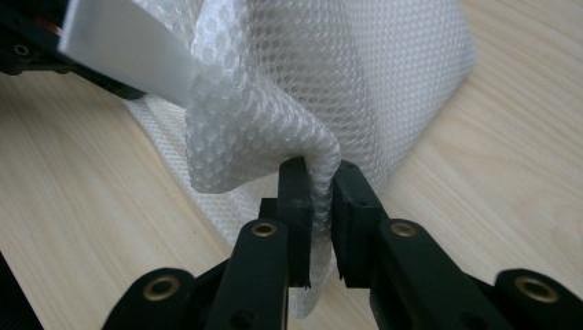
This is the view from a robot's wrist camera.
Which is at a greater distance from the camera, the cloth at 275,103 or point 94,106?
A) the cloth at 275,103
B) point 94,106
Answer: B) point 94,106
